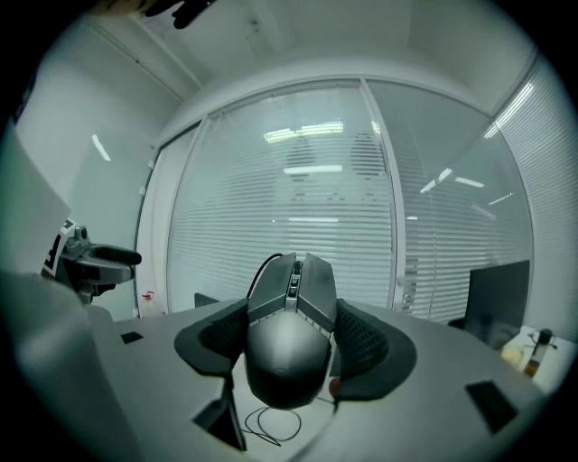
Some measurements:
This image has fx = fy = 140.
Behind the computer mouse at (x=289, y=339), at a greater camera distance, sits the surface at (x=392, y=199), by 38.5cm.
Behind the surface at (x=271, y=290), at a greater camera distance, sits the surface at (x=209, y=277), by 55.5cm.
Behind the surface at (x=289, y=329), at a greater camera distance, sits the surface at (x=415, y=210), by 35.3cm.
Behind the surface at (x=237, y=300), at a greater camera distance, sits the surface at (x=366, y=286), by 36.3cm.
